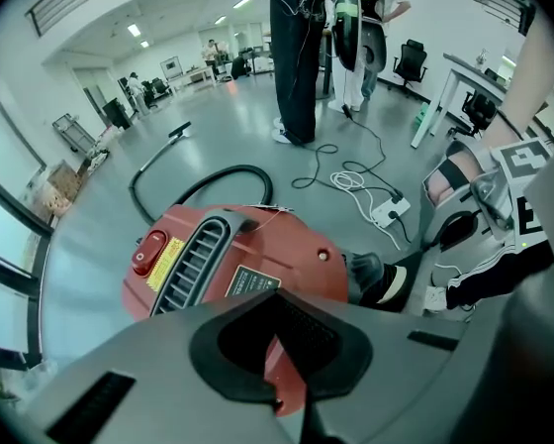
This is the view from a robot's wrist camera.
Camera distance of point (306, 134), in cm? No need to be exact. 92 cm
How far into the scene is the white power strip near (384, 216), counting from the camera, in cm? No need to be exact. 61 cm
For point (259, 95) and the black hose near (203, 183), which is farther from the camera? point (259, 95)
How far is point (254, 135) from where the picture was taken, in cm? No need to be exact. 105 cm
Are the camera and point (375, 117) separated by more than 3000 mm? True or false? false
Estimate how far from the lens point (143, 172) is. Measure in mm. 963 mm
